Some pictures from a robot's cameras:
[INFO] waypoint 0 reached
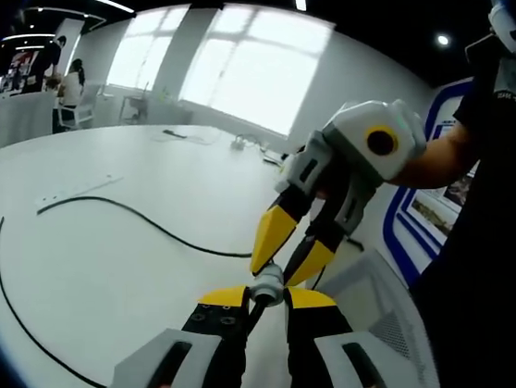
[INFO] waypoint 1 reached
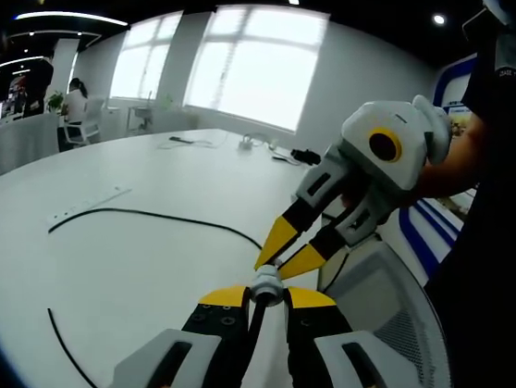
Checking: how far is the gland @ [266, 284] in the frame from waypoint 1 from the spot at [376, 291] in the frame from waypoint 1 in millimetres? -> 263 mm
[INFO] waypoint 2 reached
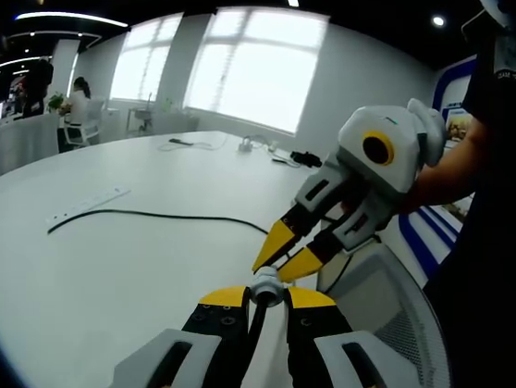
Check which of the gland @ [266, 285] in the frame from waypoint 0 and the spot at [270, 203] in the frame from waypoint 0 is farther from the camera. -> The spot at [270, 203] in the frame from waypoint 0
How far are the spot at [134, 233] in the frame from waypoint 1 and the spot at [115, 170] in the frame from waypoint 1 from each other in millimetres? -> 403 mm
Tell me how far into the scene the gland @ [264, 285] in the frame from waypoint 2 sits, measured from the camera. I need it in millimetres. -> 110 mm
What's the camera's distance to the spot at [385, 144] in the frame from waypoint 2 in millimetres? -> 111 mm
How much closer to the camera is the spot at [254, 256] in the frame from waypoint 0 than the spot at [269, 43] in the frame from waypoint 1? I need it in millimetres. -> 1854 mm
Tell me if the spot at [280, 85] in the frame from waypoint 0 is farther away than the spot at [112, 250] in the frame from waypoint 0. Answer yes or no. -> Yes
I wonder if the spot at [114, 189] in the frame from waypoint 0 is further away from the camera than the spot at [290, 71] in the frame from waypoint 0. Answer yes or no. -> No
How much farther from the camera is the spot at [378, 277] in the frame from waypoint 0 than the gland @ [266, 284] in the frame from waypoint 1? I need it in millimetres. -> 157 mm
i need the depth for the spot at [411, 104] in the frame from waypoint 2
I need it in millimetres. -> 113 mm
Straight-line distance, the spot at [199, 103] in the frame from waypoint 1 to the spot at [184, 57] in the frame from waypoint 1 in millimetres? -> 908 mm
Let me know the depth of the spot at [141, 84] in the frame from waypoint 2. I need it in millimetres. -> 2837 mm
